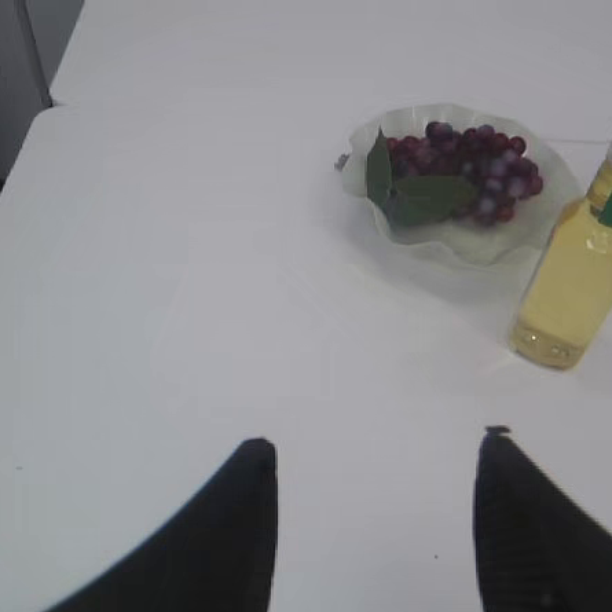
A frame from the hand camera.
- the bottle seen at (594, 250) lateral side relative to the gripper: Right.
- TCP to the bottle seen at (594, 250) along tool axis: 33.6 centimetres.
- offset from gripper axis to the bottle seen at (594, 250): Right 14.9 centimetres / down 5.4 centimetres.
